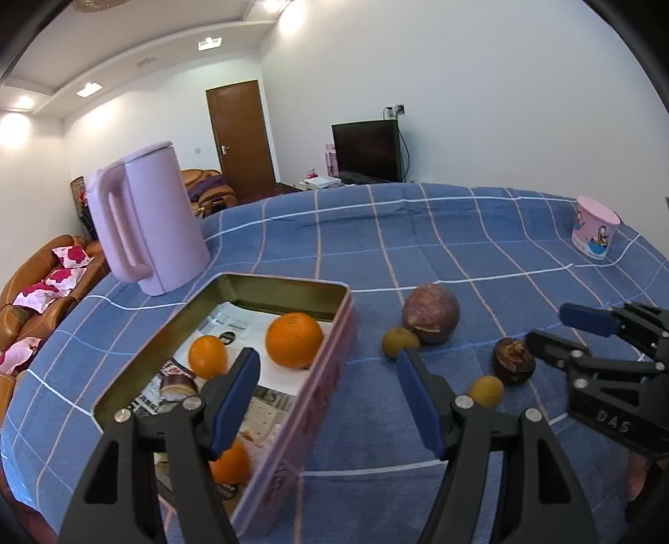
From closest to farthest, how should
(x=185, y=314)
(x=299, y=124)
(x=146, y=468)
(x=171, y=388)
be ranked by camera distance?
(x=146, y=468) < (x=171, y=388) < (x=185, y=314) < (x=299, y=124)

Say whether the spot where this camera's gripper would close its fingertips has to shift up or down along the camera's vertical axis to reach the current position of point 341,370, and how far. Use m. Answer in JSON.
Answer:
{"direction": "down", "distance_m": 0.030}

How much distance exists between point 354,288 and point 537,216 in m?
0.374

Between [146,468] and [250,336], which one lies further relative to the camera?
[250,336]

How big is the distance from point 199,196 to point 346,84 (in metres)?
2.255

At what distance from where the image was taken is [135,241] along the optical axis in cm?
27.4

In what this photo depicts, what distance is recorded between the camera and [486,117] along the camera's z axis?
2.868ft

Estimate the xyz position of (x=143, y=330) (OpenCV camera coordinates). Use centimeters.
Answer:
(-23.2, 5.6, 25.9)

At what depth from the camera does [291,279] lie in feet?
0.729

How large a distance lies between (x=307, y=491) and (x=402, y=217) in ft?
1.177

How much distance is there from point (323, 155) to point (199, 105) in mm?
2420

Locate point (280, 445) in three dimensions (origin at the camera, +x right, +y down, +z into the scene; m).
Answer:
(-0.023, 0.079, 0.108)

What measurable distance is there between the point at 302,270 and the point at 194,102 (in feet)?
13.996

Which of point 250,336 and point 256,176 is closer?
point 250,336

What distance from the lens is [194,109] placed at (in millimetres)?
2864

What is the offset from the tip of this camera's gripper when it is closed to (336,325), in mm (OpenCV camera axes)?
(6, -8, 41)

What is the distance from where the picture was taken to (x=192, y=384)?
16.3 centimetres

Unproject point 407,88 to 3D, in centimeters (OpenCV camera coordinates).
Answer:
(50.6, -124.2, 119.9)

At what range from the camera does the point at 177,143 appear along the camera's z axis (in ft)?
9.821

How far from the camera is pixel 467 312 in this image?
22.1 centimetres

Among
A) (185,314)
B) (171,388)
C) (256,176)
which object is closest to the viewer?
(171,388)

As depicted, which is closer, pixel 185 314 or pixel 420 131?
pixel 185 314

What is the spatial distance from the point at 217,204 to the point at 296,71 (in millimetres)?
1906

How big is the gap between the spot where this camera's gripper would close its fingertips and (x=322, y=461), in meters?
0.074

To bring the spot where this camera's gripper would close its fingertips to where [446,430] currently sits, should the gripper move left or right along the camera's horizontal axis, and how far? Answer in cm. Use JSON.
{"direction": "right", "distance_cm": 3.7}

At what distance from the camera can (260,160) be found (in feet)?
12.453

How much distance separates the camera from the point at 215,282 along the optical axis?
0.814 ft
